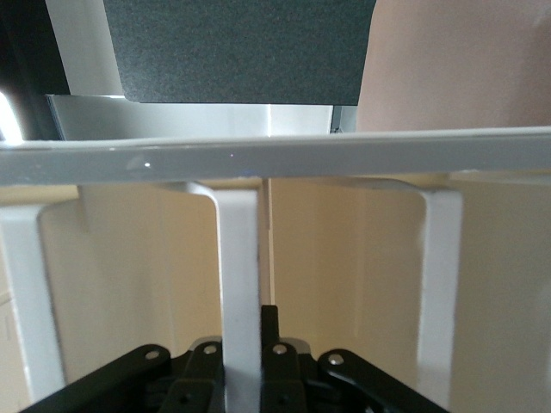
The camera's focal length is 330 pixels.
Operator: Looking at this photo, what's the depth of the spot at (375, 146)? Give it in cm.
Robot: approximately 9.6 cm
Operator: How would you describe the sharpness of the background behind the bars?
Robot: Soft and somewhat blurred
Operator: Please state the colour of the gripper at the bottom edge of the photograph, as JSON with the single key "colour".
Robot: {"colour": "black"}
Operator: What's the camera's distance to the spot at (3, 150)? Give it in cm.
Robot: approximately 9.7 cm
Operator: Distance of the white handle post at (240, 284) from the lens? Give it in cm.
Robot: approximately 10.6 cm
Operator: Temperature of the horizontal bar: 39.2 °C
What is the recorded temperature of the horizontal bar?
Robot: The recorded temperature of the horizontal bar is 39.2 °C.
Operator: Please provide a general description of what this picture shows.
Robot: The picture shows a close view of a pale horizontal bar with several white vertical posts below it, a dark panel above, beige surfaces behind, and part of a gripper at the bottom edge.
